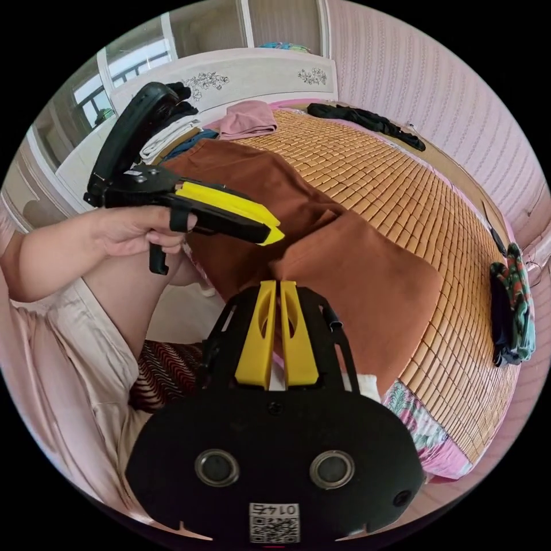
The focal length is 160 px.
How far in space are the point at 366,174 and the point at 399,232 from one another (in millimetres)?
234

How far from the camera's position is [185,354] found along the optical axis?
0.46 metres

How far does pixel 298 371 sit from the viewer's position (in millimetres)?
61

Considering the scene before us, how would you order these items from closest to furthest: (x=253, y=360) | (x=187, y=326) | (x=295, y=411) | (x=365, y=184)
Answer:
1. (x=295, y=411)
2. (x=253, y=360)
3. (x=365, y=184)
4. (x=187, y=326)

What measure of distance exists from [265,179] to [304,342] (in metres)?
0.36

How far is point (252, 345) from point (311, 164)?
0.51 m

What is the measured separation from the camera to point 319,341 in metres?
0.07

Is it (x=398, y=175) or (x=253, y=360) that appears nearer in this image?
(x=253, y=360)

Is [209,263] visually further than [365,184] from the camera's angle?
No

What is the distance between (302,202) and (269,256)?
148 mm

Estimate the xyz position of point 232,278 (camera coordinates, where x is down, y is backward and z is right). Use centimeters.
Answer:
(-0.5, -24.4, -6.9)

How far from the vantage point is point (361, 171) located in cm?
38.6

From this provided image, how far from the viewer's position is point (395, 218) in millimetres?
316

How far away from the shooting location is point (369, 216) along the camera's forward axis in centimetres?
31.2

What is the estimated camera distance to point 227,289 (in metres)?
0.24

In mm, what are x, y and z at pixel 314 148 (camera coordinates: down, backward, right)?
(-458, -436, 128)

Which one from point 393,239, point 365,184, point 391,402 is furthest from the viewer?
point 365,184

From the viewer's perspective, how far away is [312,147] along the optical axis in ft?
1.45

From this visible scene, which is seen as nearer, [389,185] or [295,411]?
[295,411]

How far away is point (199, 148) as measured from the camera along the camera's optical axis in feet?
1.30

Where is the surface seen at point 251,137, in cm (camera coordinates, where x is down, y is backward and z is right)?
(-60.7, -51.2, -11.1)

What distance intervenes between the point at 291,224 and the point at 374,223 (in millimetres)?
192

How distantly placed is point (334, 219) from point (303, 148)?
38.4 centimetres
